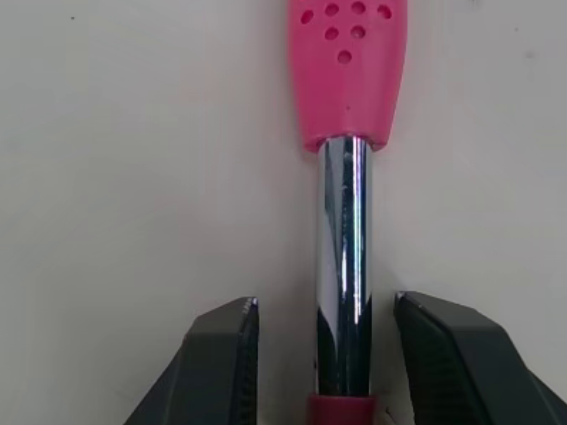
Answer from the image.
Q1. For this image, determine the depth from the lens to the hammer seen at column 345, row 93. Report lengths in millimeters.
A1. About 98mm

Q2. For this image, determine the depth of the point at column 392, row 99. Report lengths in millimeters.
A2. About 101mm

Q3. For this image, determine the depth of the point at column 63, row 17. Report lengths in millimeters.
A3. About 120mm

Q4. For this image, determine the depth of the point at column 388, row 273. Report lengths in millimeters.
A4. About 101mm

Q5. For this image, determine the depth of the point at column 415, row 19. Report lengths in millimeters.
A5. About 115mm

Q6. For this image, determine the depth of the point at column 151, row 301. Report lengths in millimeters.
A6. About 103mm

